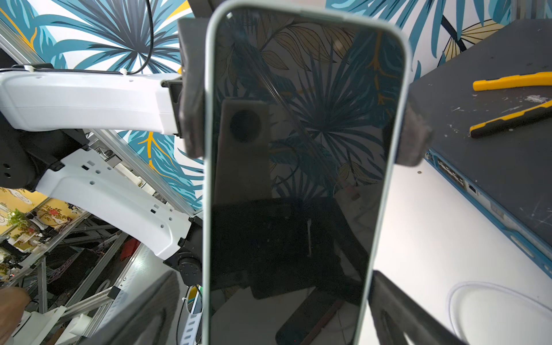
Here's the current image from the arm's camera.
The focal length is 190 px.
Give the fingertip-relative position of the phone at 307,71, gripper frame. Measure in m. Round it.
Roughly 0.01 meters to the right, 0.09 meters up and 0.01 meters forward.
